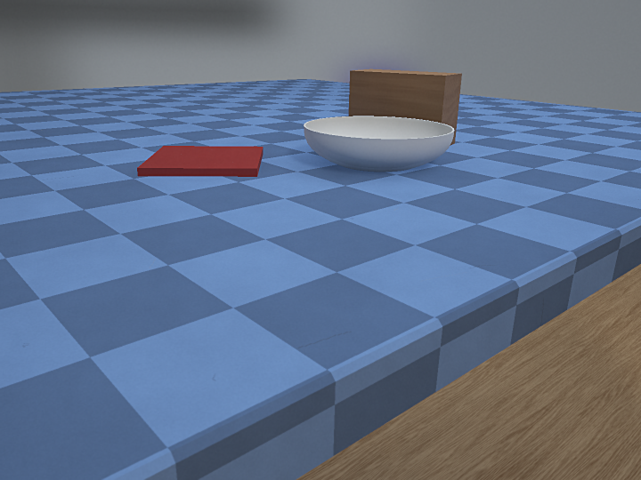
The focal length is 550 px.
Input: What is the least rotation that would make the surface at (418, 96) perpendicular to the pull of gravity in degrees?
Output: 90
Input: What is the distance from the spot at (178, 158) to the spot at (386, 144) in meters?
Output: 0.15
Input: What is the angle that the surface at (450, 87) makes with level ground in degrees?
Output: 90
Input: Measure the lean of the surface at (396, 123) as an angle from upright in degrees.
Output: 6
